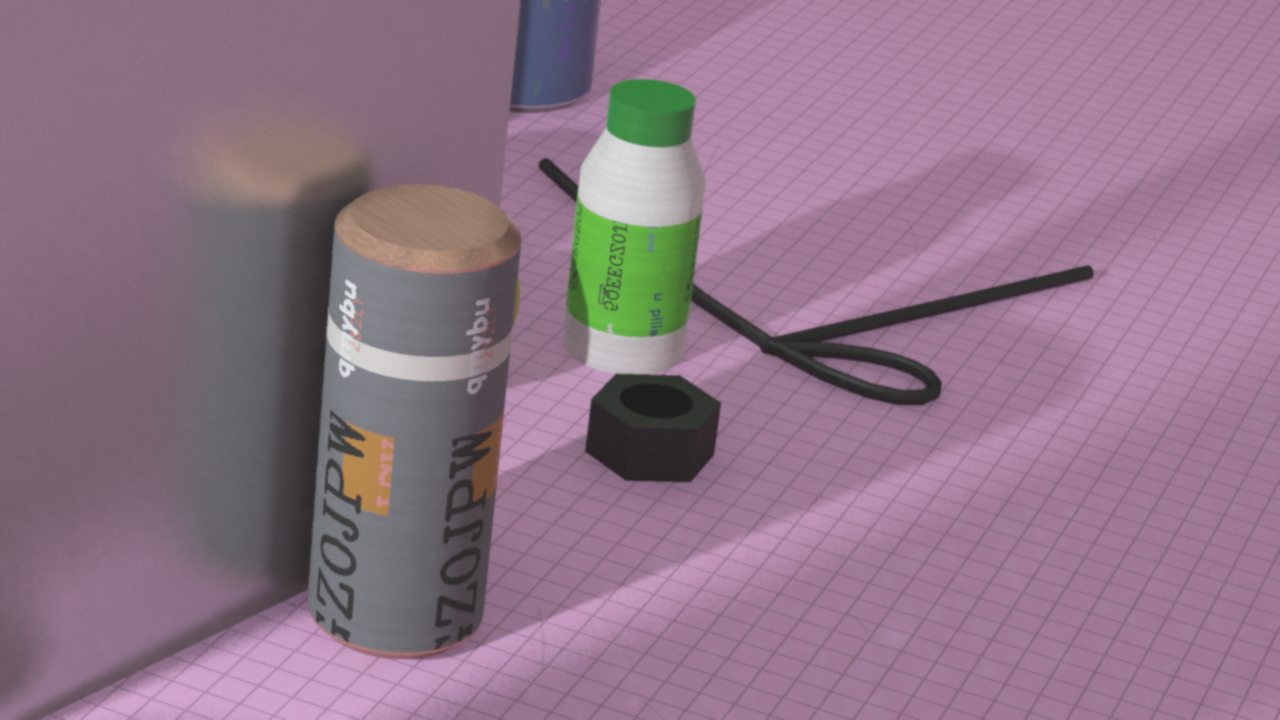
the bottle located at [636, 233] camera depth ... 109.8 cm
direct distance the surface at [777, 157]–the surface at [676, 342] ... 20.7 cm
camera range to the nut located at [652, 427] ... 104.6 cm
camera-to-can located at [411, 418] distance ... 90.0 cm
the surface at [1134, 158] depth value ... 135.6 cm
